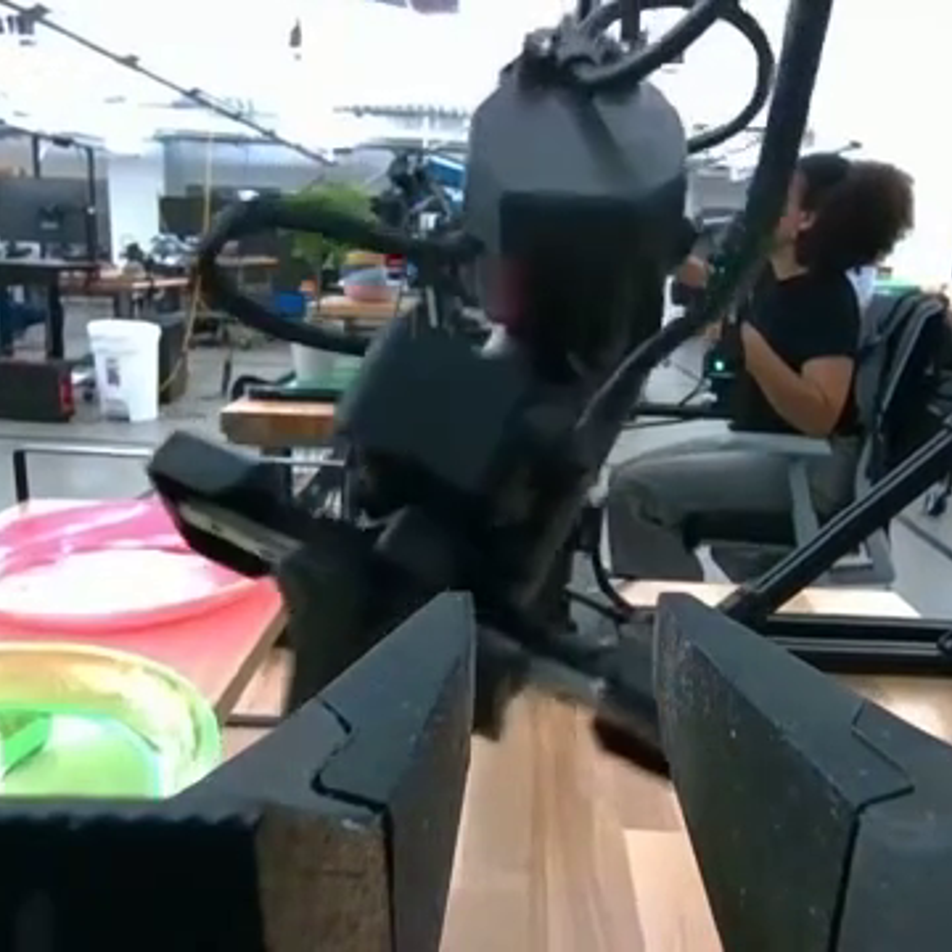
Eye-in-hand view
Give the horizontal offset in the image from the fingertips to the pink plate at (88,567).
1) 21.5 cm left 2) 21.5 cm right
1)
In gripper-forward terms, how far away is the pink plate from the tips?
1) 15.5 cm 2) 28.7 cm
2)
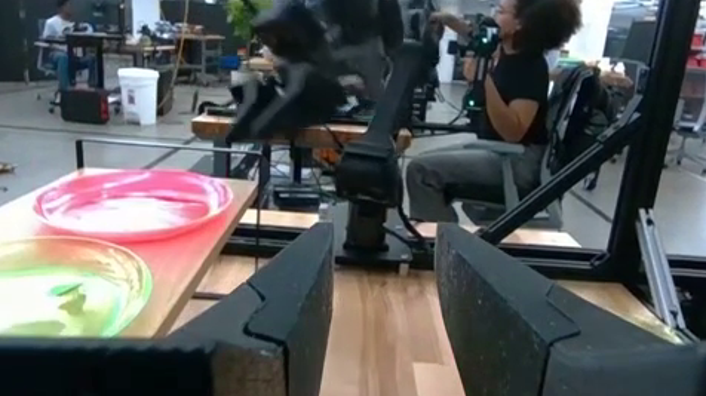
Give the horizontal offset in the image from the fingertips to the pink plate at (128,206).
1) 20.8 cm right 2) 20.8 cm left
2)
In gripper-forward terms, how far away is the pink plate from the tips?
1) 29.3 cm 2) 48.9 cm
1)
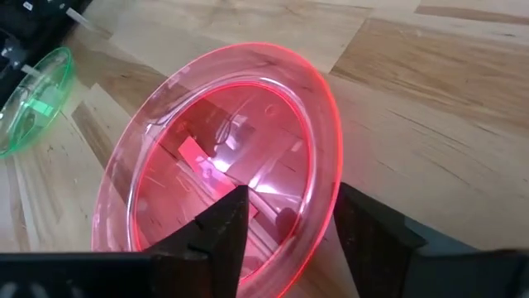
Give the horizontal offset in the image from the fingertips to the green plate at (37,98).
1) 31.7 cm right 2) 31.7 cm left
2)
In gripper-forward terms, how far away is the green plate from the tips?
1) 46.1 cm 2) 83.8 cm 3) 25.3 cm
3)
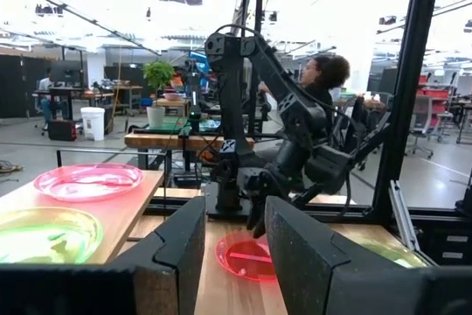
Give the horizontal offset in the image from the fingertips to the pink plate at (80,183).
1) 22.0 cm left 2) 22.0 cm right
1)
In gripper-forward terms, how far away is the pink plate at (80,183) from the tips?
1) 63.7 cm 2) 30.6 cm 3) 14.7 cm
2)
